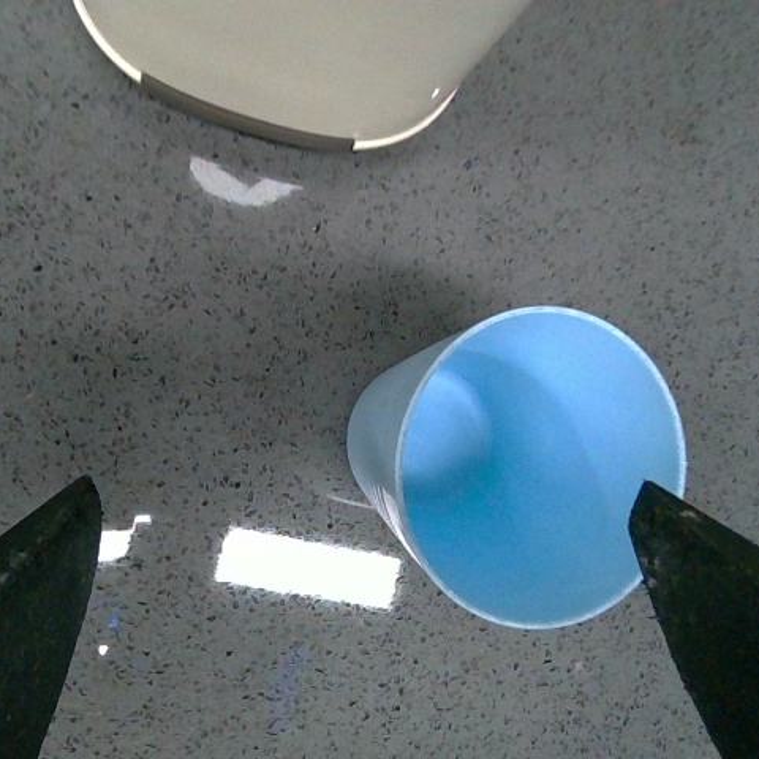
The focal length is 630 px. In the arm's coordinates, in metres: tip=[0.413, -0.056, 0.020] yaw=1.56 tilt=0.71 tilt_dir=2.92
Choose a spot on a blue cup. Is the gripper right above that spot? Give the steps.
Blue cup: pixel (503, 449)
Going straight down, the gripper lands at: (259, 508)
Error right in the image ≈ 0.085 m
Error up in the image ≈ 0.022 m
Image right, in the arm's axes = (cos(yaw), sin(yaw)) = (cos(1.56), sin(1.56)) = (0.011, 1.000)
Image up, in the arm's axes = (-sin(yaw), cos(yaw)) = (-1.000, 0.011)
Move = error right × image right + error up × image up = 0.085 × (0.011, 1.000) + 0.022 × (-1.000, 0.011) = (-0.021, 0.085) m
Goal = tip + move = (0.413, -0.056) + (-0.021, 0.085) = (0.392, 0.029) m
Length of the move = √((-0.021)² + 0.085²) = 0.088 m
Lined up (within 0.02 m)? 0.088 ≥ 0.02, so no
